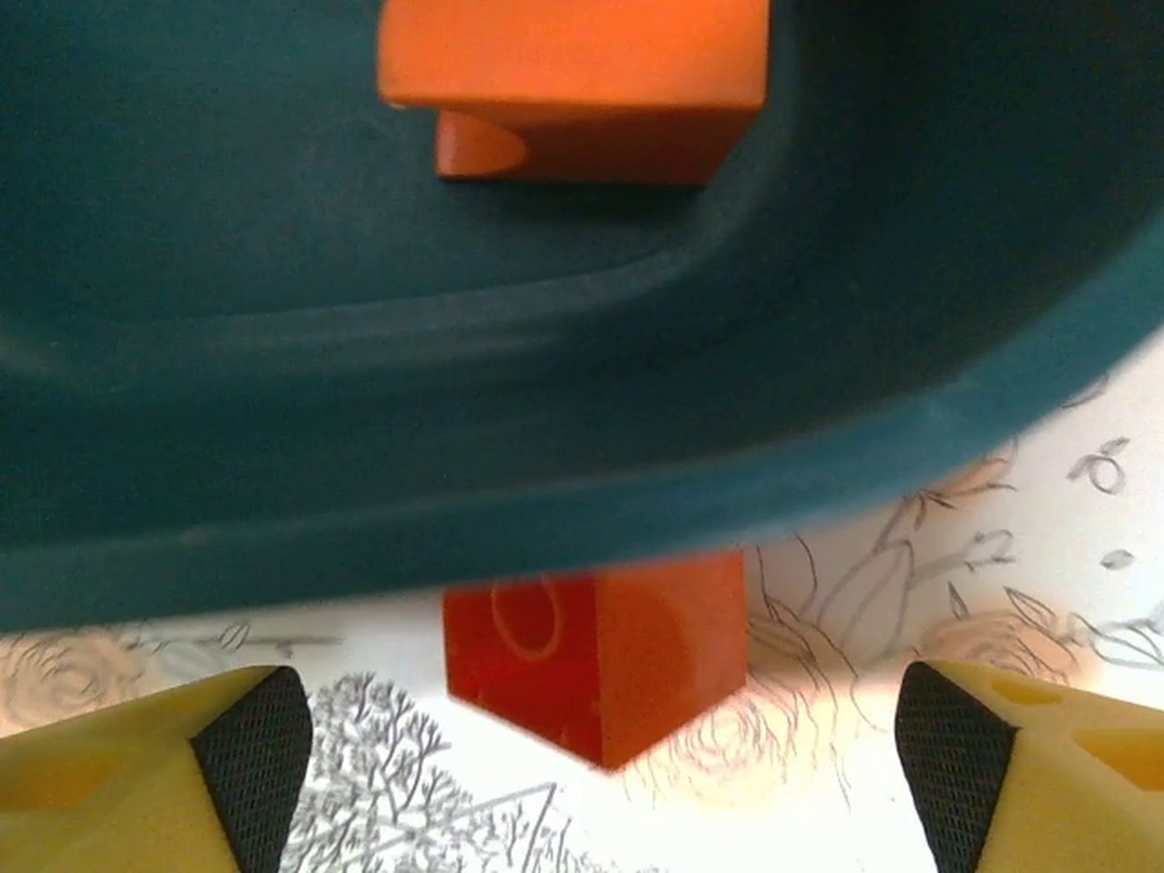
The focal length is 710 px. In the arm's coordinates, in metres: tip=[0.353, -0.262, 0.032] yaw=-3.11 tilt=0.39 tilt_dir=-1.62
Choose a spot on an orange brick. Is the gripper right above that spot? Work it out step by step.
Orange brick: pixel (573, 82)
Going straight down, the gripper lands at: (601, 696)
Error right in the picture ≈ -0.003 m
Error up in the picture ≈ 0.070 m
Picture right, in the arm's axes = (cos(yaw), sin(yaw)) = (cos(-3.11), sin(-3.11)) = (-1.000, -0.032)
Picture up, in the arm's axes = (-sin(yaw), cos(yaw)) = (0.032, -1.000)
Move = error right × picture right + error up × picture up = -0.003 × (-1.000, -0.032) + 0.070 × (0.032, -1.000) = (0.005, -0.070) m
Target = tip + move = (0.353, -0.262) + (0.005, -0.070) = (0.358, -0.332) m
Distance to move = √(0.005² + (-0.070)²) = 0.070 m
Lined up (within 0.02 m)? 0.070 ≥ 0.02, so no
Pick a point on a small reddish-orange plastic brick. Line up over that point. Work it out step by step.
Small reddish-orange plastic brick: pixel (601, 657)
Going straight down, the gripper lands at: (601, 696)
Error right in the picture ≈ -0.001 m
Error up in the picture ≈ 0.011 m
Picture right, in the arm's axes = (cos(yaw), sin(yaw)) = (cos(-3.11), sin(-3.11)) = (-1.000, -0.032)
Picture up, in the arm's axes = (-sin(yaw), cos(yaw)) = (0.032, -1.000)
Move = error right × picture right + error up × picture up = -0.001 × (-1.000, -0.032) + 0.011 × (0.032, -1.000) = (0.001, -0.011) m
Target = tip + move = (0.353, -0.262) + (0.001, -0.011) = (0.354, -0.273) m
Distance to move = √(0.001² + (-0.011)²) = 0.011 m
Already lined up (within 0.02 m)? 0.011 < 0.02, so yes
